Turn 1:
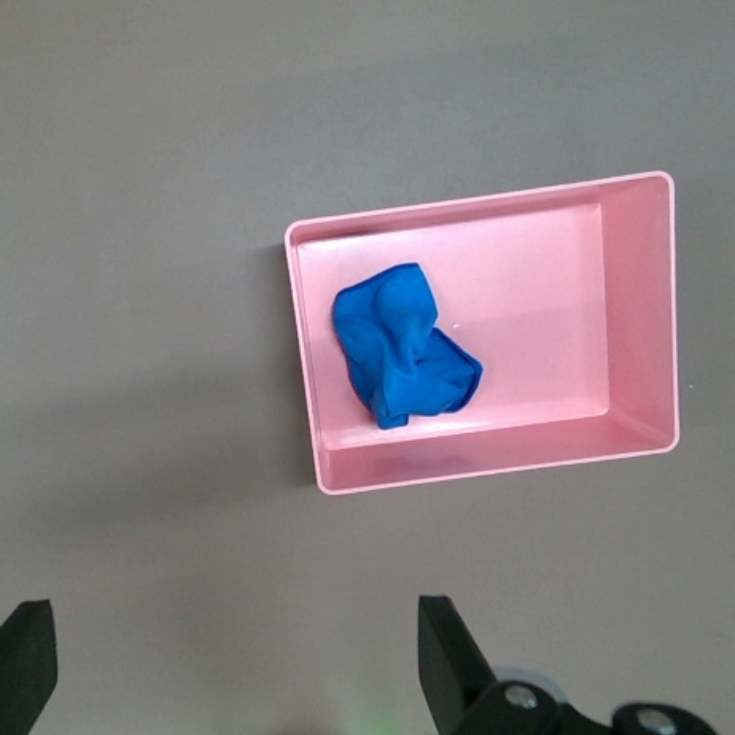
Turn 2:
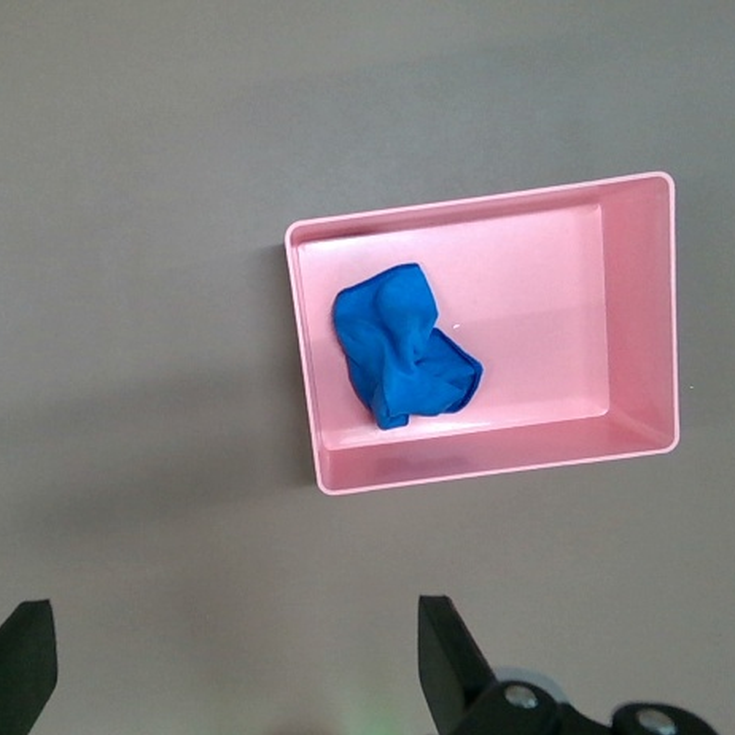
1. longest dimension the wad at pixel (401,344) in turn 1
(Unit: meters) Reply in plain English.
Probably 0.148 meters.
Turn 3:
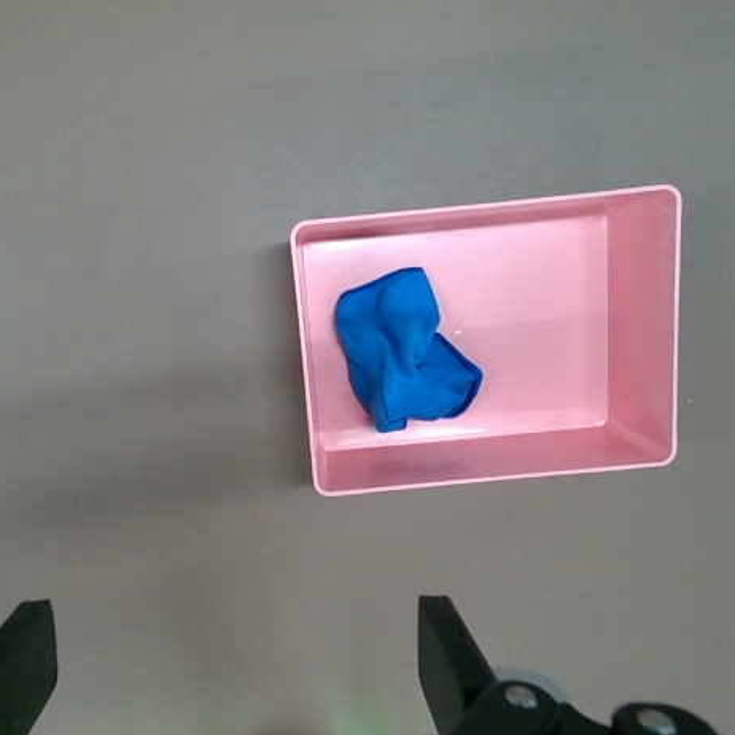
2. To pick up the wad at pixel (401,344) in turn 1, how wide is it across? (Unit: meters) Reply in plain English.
About 0.095 meters.
